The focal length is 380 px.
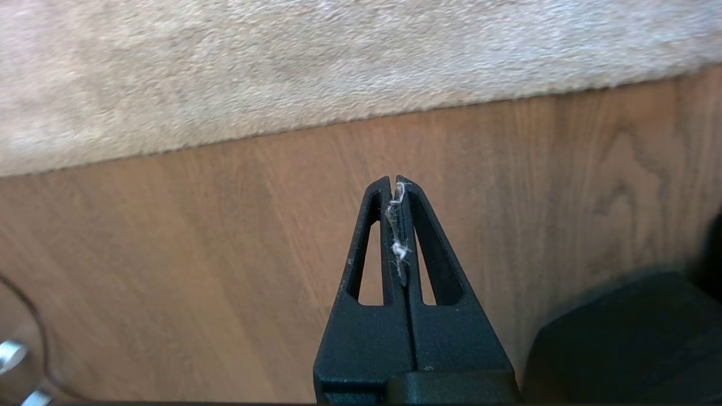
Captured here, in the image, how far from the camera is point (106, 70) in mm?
406

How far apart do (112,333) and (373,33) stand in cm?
69.3

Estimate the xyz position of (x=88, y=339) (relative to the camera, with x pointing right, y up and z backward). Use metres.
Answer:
(-0.515, -0.258, -0.690)

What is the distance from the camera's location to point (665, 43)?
0.321 metres

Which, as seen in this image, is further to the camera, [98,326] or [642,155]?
[98,326]

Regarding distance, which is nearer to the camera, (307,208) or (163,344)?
(307,208)

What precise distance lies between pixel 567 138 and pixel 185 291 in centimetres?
58.2

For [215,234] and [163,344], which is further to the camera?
[163,344]

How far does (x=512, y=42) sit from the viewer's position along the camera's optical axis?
1.131ft

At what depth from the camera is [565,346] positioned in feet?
1.443

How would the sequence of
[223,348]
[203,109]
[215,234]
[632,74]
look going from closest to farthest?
[632,74] < [203,109] < [215,234] < [223,348]

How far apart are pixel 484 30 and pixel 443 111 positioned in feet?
0.285

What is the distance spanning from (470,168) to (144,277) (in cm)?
52.1

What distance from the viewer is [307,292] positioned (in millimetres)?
565

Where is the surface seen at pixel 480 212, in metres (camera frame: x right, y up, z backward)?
(0.147, -0.012, -0.460)

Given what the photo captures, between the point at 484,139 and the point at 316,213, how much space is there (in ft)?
0.738

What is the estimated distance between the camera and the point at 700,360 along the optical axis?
0.298 metres

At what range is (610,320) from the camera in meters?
0.413

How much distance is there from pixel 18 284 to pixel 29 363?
25.0 cm

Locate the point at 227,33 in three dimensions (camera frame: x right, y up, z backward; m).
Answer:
(-0.133, 0.169, -0.372)

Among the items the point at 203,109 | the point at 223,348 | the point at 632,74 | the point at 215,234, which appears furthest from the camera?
the point at 223,348

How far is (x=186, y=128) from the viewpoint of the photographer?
0.433 meters

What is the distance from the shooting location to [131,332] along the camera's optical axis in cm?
66.7
